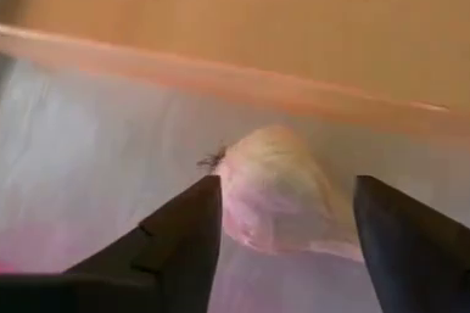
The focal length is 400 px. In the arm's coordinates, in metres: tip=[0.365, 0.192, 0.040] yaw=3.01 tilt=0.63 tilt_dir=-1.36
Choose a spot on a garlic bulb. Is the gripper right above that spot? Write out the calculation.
Garlic bulb: at (275, 191)
Going straight down, the gripper lands at: (304, 201)
Error right in the image ≈ -0.009 m
Error up in the image ≈ 0.003 m
Image right, in the arm's axes = (cos(yaw), sin(yaw)) = (cos(3.01), sin(3.01)) = (-0.991, 0.131)
Image up, in the arm's axes = (-sin(yaw), cos(yaw)) = (-0.131, -0.991)
Move = error right · image right + error up · image up = -0.009 · (-0.991, 0.131) + 0.003 · (-0.131, -0.991) = (0.009, -0.004) m
Goal = tip + move = (0.365, 0.192) + (0.009, -0.004) = (0.374, 0.188) m
Length of the move = √(0.009² + (-0.004)²) = 0.010 m
Lined up (within 0.02 m)? 0.010 < 0.02, so yes
